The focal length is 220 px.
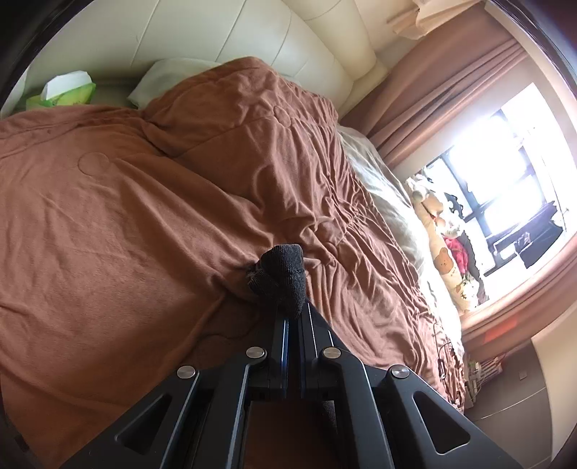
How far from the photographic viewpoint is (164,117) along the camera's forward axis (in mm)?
286

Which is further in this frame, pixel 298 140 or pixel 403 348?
pixel 403 348

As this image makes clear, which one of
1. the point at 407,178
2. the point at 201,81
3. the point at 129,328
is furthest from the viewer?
the point at 407,178

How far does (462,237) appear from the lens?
1381 millimetres

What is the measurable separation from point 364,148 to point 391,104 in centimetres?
54.0

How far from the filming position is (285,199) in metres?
0.383

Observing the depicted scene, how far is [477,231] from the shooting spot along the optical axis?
1.709m

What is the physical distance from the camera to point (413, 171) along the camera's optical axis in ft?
4.190

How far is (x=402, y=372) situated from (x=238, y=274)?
0.260 meters

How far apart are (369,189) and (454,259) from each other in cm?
113.4

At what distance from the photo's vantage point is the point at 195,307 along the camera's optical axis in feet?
0.762

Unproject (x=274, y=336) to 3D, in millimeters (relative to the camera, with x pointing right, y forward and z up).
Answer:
(-7, 90, -37)

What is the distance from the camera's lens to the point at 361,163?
0.875 m

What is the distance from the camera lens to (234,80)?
295 millimetres

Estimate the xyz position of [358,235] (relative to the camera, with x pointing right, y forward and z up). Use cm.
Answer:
(19.7, 61.8, 4.3)

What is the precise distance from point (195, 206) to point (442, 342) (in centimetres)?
102.8

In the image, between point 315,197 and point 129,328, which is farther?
point 315,197
